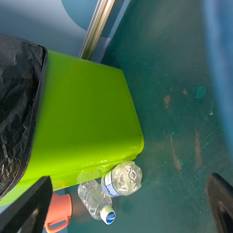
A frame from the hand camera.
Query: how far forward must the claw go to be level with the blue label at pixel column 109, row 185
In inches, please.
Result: 6.3
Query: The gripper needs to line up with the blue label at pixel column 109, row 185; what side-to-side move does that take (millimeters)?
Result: left by 28
